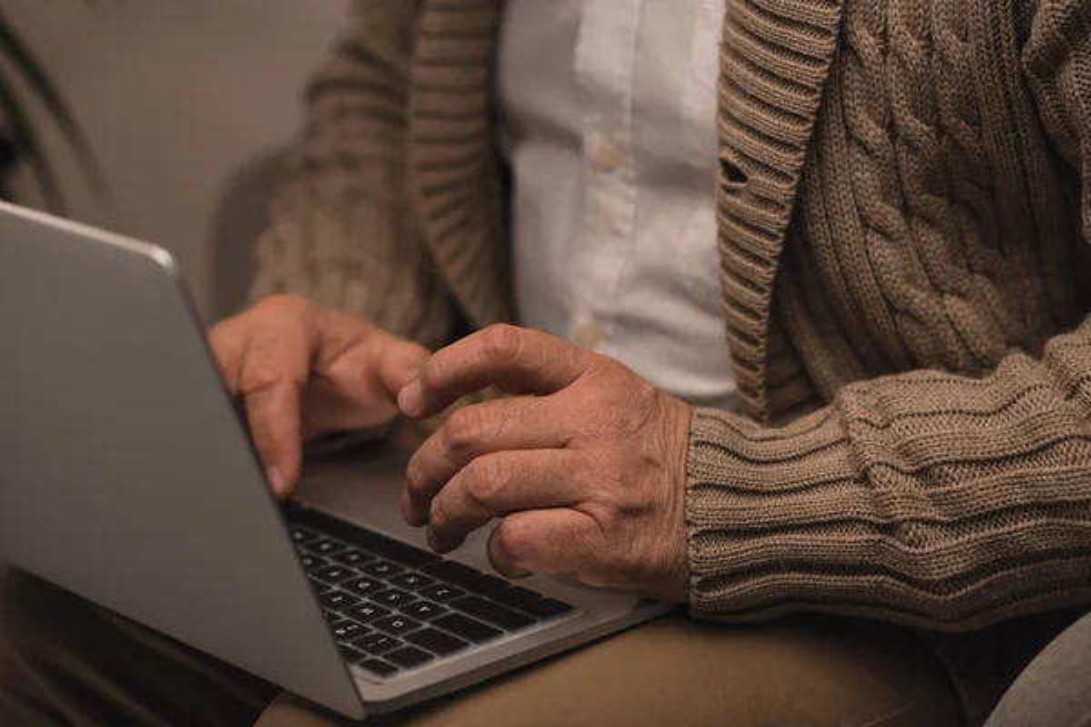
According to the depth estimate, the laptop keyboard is 1011 millimetres from the camera.
